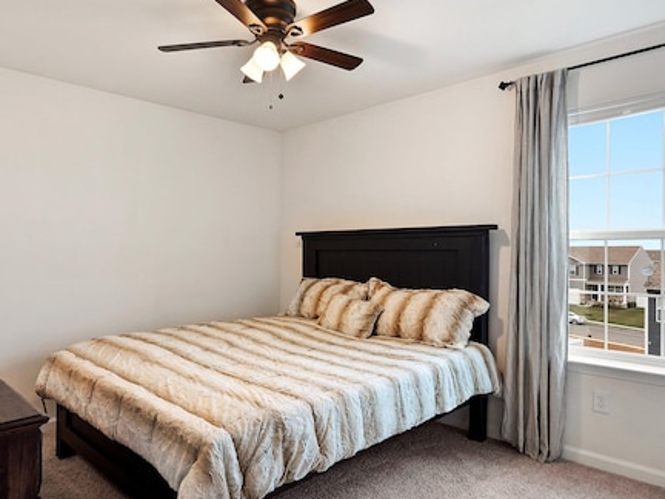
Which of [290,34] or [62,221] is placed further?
[62,221]

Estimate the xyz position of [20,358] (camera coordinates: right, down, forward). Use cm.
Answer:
(-213, 74, 308)

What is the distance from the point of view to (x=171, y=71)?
315cm

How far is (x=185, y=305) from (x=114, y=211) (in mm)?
977

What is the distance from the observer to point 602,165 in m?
2.93

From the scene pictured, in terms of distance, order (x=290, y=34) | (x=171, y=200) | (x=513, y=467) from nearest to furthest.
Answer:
(x=290, y=34)
(x=513, y=467)
(x=171, y=200)

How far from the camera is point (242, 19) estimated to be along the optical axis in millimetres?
2067

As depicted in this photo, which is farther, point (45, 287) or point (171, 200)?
point (171, 200)

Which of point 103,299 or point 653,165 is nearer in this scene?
point 653,165

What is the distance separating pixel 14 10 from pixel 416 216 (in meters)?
2.77

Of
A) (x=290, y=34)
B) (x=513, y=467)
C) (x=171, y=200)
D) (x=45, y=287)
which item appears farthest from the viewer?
(x=171, y=200)

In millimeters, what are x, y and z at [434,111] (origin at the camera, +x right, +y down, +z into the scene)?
(762, -1029, 3561)

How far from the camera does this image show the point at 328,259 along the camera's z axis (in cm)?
413

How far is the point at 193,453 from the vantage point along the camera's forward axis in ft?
5.08

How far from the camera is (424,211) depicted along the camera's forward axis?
142 inches

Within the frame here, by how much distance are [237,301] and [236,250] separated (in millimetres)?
484

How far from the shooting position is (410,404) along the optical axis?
7.61ft

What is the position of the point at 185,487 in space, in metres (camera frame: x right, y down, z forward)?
(-0.49, 0.79, 1.49)

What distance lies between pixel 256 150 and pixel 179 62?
1602 mm

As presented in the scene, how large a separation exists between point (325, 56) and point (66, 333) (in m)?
2.63

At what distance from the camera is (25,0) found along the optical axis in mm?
2278

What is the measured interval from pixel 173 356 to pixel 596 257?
2.60 m

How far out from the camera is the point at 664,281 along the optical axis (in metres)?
2.68
